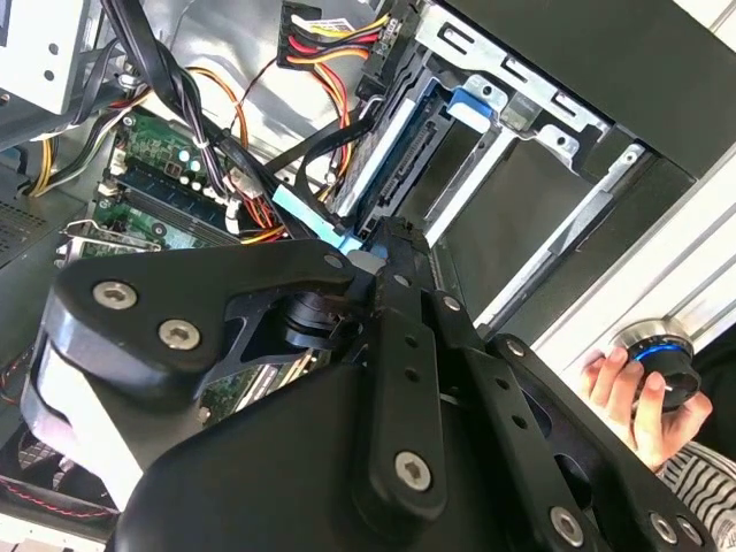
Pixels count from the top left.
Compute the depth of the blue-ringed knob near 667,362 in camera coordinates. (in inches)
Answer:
roughly 15.2 inches
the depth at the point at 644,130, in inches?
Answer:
roughly 6.2 inches
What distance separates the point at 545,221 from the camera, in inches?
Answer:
roughly 9.2 inches
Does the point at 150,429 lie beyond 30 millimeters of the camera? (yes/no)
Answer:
yes
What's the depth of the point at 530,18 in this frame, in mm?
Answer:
roughly 141 millimeters
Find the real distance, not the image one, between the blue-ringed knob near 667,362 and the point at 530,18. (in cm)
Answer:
roughly 35.7 centimeters
